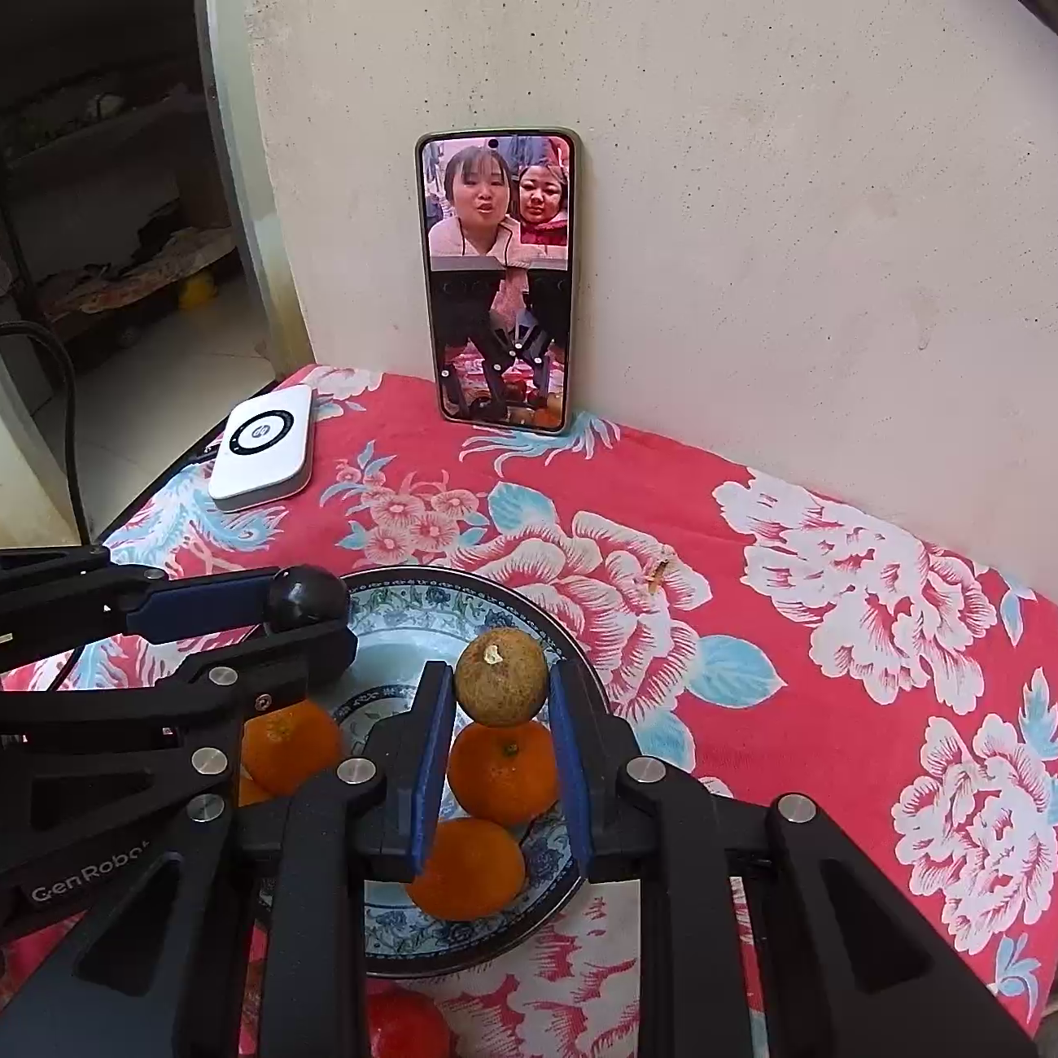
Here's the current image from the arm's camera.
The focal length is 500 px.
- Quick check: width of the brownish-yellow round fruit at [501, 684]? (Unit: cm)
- 2.2 centimetres, roughly.
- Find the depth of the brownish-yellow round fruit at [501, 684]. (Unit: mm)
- Roughly 112 millimetres.
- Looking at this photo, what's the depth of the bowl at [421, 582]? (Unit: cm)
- Maybe 19.4 centimetres.
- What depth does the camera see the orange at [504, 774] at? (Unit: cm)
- It's 12.8 centimetres away.
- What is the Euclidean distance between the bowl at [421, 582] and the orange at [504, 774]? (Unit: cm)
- Approximately 8.8 centimetres.
